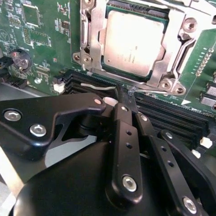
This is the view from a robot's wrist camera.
From the lens, the coin battery at (22, 59) is about 18cm away.
Between the cpu cover at (96, 40) and the spot at (160, 119), the distance is 9cm.
Of the spot at (133, 185) and the cpu cover at (96, 40), the camera is farther from the cpu cover at (96, 40).
As the crow flies, the spot at (108, 72) to the coin battery at (22, 59) is 10cm.
